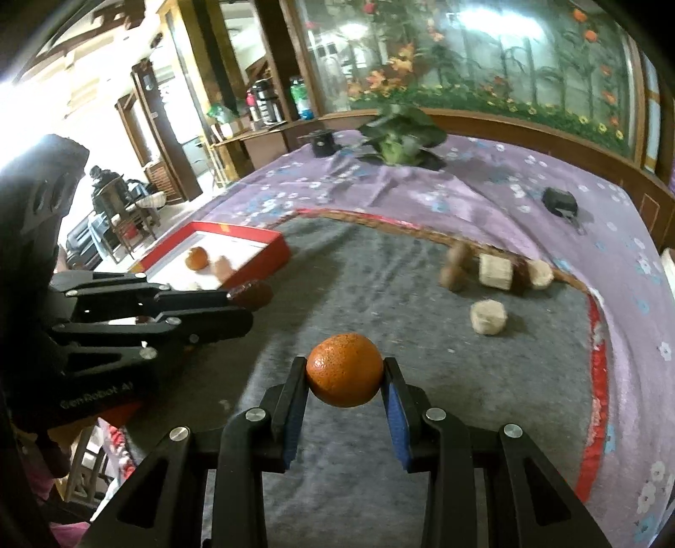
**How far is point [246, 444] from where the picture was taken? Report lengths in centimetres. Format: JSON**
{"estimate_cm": 6.2}

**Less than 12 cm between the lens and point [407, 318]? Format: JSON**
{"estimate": false}

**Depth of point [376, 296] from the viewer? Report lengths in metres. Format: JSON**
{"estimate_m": 0.219}

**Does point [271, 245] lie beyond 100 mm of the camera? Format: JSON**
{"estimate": true}

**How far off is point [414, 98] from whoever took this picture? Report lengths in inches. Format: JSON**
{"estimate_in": 39.1}

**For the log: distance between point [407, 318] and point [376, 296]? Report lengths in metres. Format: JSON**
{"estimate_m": 0.035}

